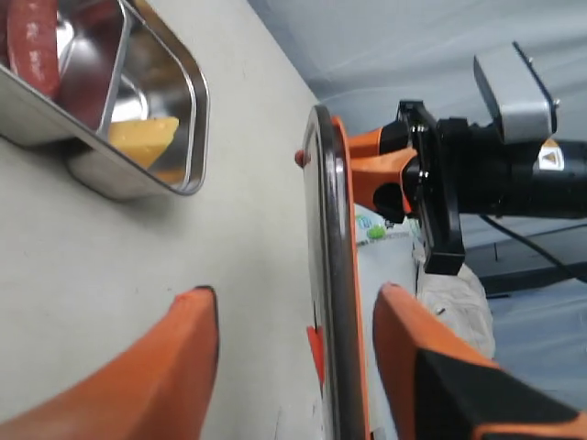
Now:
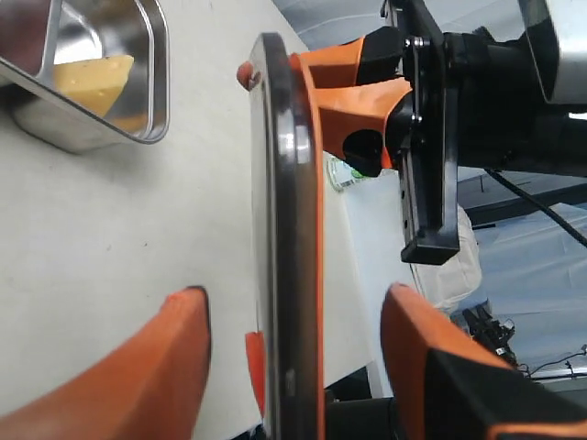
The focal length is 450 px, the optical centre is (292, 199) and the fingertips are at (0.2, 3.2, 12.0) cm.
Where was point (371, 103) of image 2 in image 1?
[390, 163]
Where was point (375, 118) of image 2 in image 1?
[393, 173]
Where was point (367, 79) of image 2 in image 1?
[385, 150]
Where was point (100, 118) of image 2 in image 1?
[145, 170]
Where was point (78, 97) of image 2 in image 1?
[128, 151]
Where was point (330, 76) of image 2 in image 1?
[360, 151]
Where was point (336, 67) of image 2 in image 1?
[363, 146]
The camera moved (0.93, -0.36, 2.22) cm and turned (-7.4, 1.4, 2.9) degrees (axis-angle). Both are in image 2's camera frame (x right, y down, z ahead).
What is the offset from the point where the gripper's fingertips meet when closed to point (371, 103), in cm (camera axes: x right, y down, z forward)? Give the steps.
Same point in image 1: (390, 163)
Lens distortion: small, but the point shifts too little to triangulate reliably
Depth by eye ≈ 21.7 cm
Right of the camera = (x - centre x) · depth / focal length = (371 - 292) · 21.7 / 450 = 3.8 cm
Down from the camera = (y - centre y) · depth / focal length = (103 - 199) · 21.7 / 450 = -4.6 cm
Offset = (right, down, depth) - fingertips = (3.8, -4.6, 21.7) - (0.2, 3.2, 12.0) = (3.6, -7.8, 9.7) cm
Between the fingers? no
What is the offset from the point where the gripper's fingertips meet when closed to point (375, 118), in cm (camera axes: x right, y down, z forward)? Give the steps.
Same point in image 1: (393, 173)
Lens distortion: small
Corrected for the turn = (393, 173) rotated by (7.4, -1.4, -2.9) degrees = (380, 109)
Disparity in y = 109 - 118 = -9 px, too small to triangulate
Depth by eye ≈ 21.5 cm
Right of the camera = (x - centre x) · depth / focal length = (375 - 292) · 21.5 / 450 = 4.0 cm
Down from the camera = (y - centre y) · depth / focal length = (118 - 199) · 21.5 / 450 = -3.9 cm
Offset = (right, down, depth) - fingertips = (4.0, -3.9, 21.5) - (0.2, 3.2, 12.0) = (3.8, -7.1, 9.5) cm
Between the fingers? no
